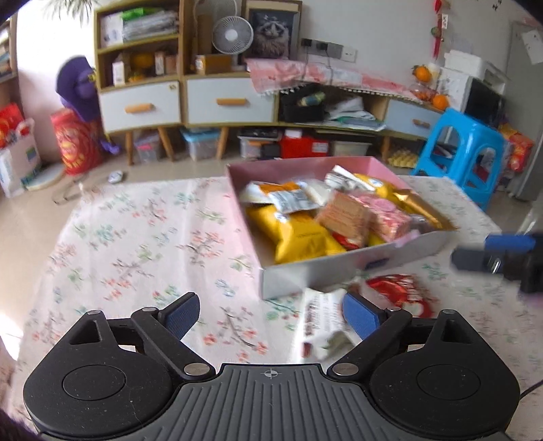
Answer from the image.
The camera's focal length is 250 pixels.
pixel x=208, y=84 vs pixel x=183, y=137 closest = pixel x=208, y=84
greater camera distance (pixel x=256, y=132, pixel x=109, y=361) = pixel x=256, y=132
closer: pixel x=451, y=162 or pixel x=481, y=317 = pixel x=481, y=317
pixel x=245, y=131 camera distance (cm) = 106.5
